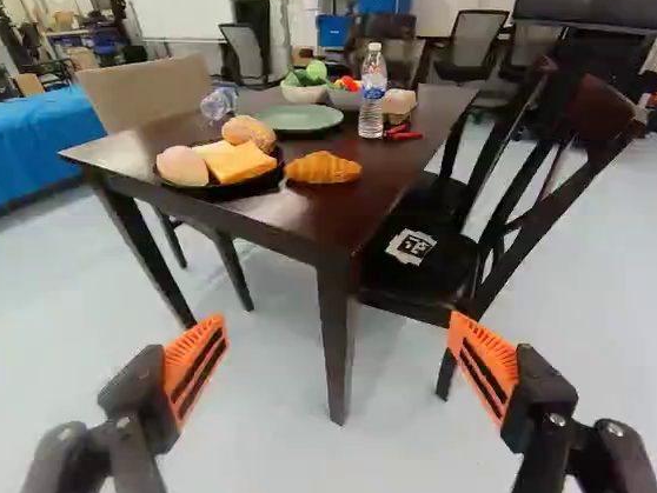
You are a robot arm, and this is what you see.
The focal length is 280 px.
**What's the range from the camera to the dark dish? (Unit: cm) Reply in plain English.**
The dark dish sits 51.5 centimetres from the camera.

**Give me the longest visible dimension of the croissant. (Unit: cm) Reply in plain English.**
Taking its longest dimension, the croissant measures about 14.2 centimetres.

**Check which of the croissant and the upright bottle is farther from the camera. Reply in plain English.**
Of the croissant and the upright bottle, the one farther from the camera is the upright bottle.

**Hey, how wide's the croissant? (Unit: cm) Reply in plain English.**
The real-world width of the croissant is close to 6.0 centimetres.

**How far is the empty green plate from me, looking through this camera? (Unit: cm) Reply in plain English.**
The camera depth at the empty green plate is 83.3 centimetres.

